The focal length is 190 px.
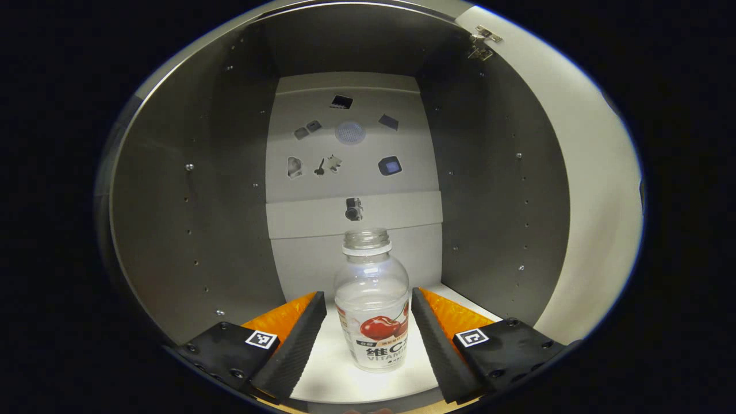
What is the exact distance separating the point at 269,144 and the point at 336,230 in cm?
25.1

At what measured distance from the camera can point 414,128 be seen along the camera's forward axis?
0.383m

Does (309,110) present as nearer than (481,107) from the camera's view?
No

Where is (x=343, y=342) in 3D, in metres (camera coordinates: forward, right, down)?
(0.221, -0.037, 0.241)

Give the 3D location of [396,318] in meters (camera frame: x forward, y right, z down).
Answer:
(0.127, 0.025, 0.102)

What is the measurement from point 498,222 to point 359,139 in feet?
1.039

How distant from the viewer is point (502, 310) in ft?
0.621

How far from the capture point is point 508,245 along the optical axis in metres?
0.201

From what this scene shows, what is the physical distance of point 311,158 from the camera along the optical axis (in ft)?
1.133

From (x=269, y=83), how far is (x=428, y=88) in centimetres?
37.2

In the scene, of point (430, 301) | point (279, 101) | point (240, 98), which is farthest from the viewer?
point (279, 101)

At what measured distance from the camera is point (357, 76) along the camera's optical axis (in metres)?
0.358

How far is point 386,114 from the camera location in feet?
1.222

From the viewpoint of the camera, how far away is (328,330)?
256mm

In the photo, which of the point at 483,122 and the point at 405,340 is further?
the point at 483,122

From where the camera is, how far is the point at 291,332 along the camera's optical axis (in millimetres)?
78

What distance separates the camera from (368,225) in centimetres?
36.6

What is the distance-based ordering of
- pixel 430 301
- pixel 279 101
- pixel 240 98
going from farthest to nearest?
1. pixel 279 101
2. pixel 240 98
3. pixel 430 301

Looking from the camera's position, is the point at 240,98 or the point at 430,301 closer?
the point at 430,301

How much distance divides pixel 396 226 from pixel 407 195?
0.078m

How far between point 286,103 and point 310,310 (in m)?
0.447

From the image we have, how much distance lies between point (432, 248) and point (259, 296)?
0.367 metres

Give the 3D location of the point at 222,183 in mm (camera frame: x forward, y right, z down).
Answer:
(177, -182, -39)
